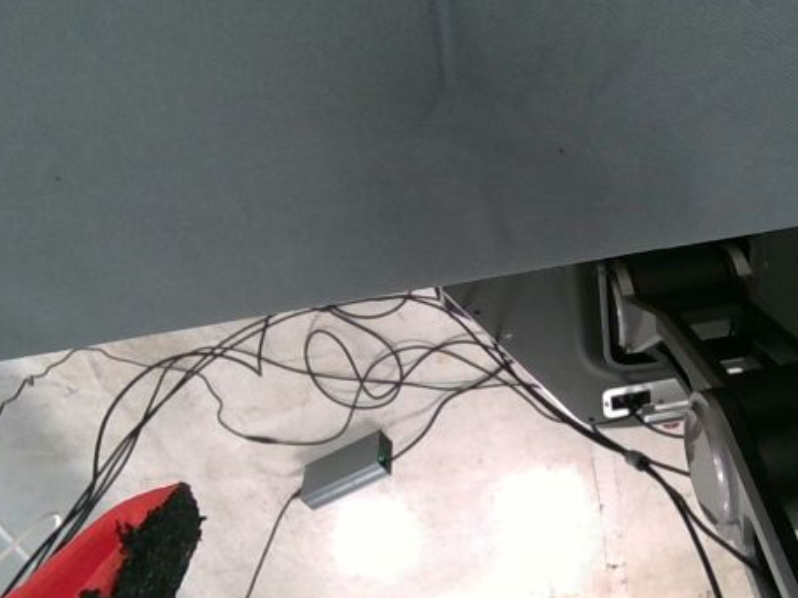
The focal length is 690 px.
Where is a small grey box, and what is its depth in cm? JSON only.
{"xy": [363, 462], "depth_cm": 130.2}
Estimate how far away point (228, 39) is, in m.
0.184
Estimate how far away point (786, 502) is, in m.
0.488
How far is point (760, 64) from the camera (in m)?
0.197
